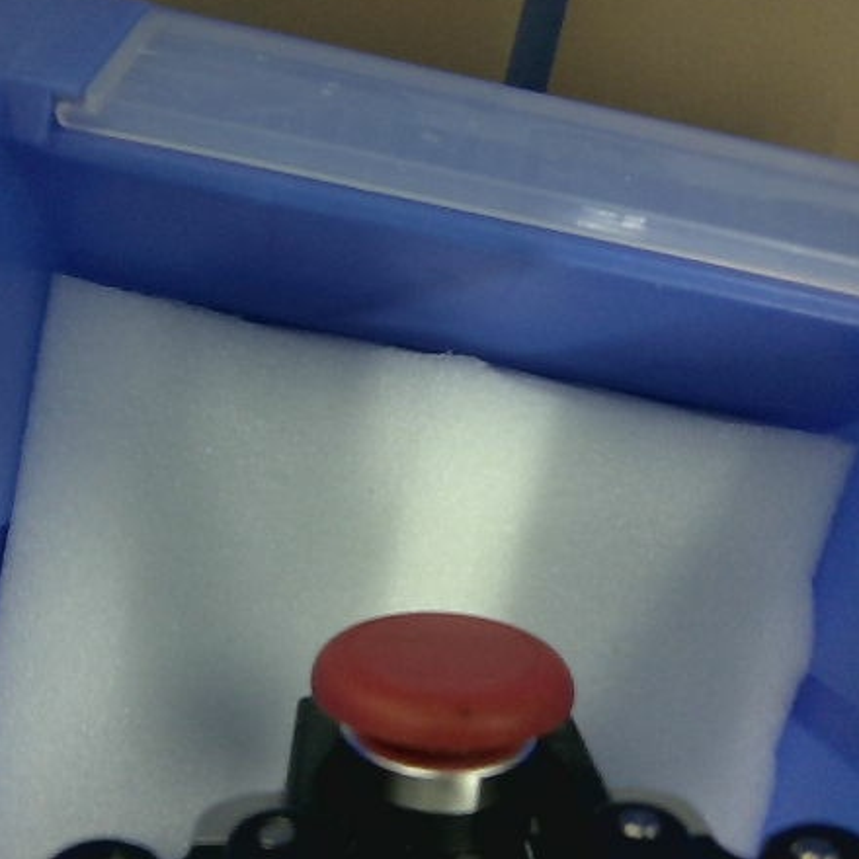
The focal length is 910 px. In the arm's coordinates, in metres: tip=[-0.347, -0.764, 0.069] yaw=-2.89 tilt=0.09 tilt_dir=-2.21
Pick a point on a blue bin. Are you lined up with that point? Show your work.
Blue bin: pixel (106, 139)
Spot straight below the gripper: (430, 753)
Error right in the image ~ -0.051 m
Error up in the image ~ 0.105 m
Image right, in the arm's axes = (cos(yaw), sin(yaw)) = (cos(-2.89), sin(-2.89)) = (-0.969, -0.249)
Image up, in the arm's axes = (-sin(yaw), cos(yaw)) = (0.249, -0.969)
Move = error right * image right + error up * image up = -0.051 * (-0.969, -0.249) + 0.105 * (0.249, -0.969) = (0.076, -0.089) m
Target = tip + move = (-0.347, -0.764) + (0.076, -0.089) = (-0.271, -0.853) m
Distance to move = sqrt(0.076**2 + (-0.089)**2) = 0.117 m
Lined up (within 0.02 m)? 0.117 >= 0.02, so no
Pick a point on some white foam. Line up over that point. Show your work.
White foam: pixel (239, 490)
Spot straight below the gripper: (430, 753)
Error right in the image ~ -0.035 m
Error up in the image ~ 0.043 m
Image right, in the arm's axes = (cos(yaw), sin(yaw)) = (cos(-2.89), sin(-2.89)) = (-0.969, -0.249)
Image up, in the arm's axes = (-sin(yaw), cos(yaw)) = (0.249, -0.969)
Move = error right * image right + error up * image up = -0.035 * (-0.969, -0.249) + 0.043 * (0.249, -0.969) = (0.045, -0.033) m
Target = tip + move = (-0.347, -0.764) + (0.045, -0.033) = (-0.302, -0.797) m
Distance to move = sqrt(0.045**2 + (-0.033)**2) = 0.056 m
Lined up already (within 0.02 m)? 0.056 >= 0.02, so no
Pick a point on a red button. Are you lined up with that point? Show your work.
Red button: pixel (434, 688)
Spot straight below the gripper: (430, 753)
Error right in the image ~ -0.003 m
Error up in the image ~ 0.021 m
Image right, in the arm's axes = (cos(yaw), sin(yaw)) = (cos(-2.89), sin(-2.89)) = (-0.969, -0.249)
Image up, in the arm's axes = (-sin(yaw), cos(yaw)) = (0.249, -0.969)
Move = error right * image right + error up * image up = -0.003 * (-0.969, -0.249) + 0.021 * (0.249, -0.969) = (0.008, -0.020) m
Target = tip + move = (-0.347, -0.764) + (0.008, -0.020) = (-0.339, -0.784) m
Distance to move = sqrt(0.008**2 + (-0.020)**2) = 0.022 m
Lined up (within 0.02 m)? 0.022 >= 0.02, so no
